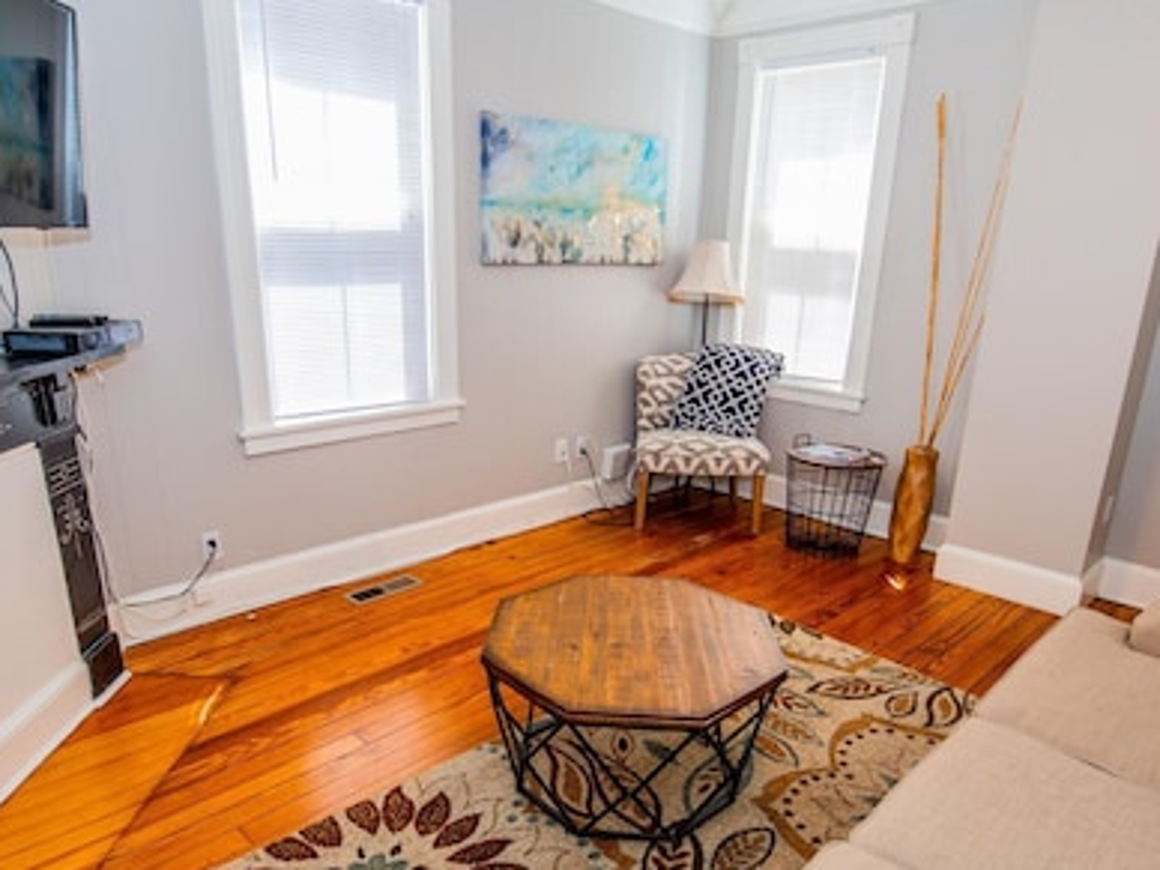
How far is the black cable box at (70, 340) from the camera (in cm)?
228.6
